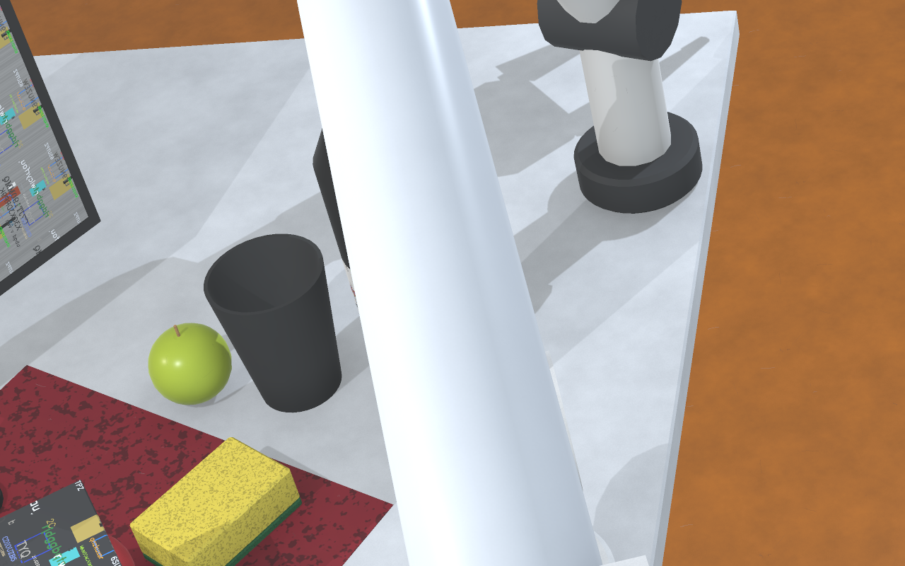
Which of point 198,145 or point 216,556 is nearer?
point 216,556

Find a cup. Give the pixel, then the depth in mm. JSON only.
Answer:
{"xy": [285, 332], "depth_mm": 1390}

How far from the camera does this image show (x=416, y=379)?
0.70m

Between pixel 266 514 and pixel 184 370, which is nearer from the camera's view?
pixel 266 514

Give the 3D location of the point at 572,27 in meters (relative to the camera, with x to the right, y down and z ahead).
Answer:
(0.091, -0.194, 1.460)

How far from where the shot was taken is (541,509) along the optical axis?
66.0 cm

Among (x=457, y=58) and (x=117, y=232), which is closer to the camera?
(x=457, y=58)

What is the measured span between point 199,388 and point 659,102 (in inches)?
16.71

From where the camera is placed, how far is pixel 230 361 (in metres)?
1.47

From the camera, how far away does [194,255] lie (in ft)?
5.35

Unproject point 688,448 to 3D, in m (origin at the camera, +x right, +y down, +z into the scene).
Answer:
(0.293, 0.206, 2.382)

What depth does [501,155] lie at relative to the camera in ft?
5.41

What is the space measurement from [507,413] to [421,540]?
5.5 cm

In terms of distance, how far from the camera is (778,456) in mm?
2341

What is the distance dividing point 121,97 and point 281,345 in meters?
0.54

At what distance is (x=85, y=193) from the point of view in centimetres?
149.4

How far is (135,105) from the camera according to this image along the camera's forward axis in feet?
6.00

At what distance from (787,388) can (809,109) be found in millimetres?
593
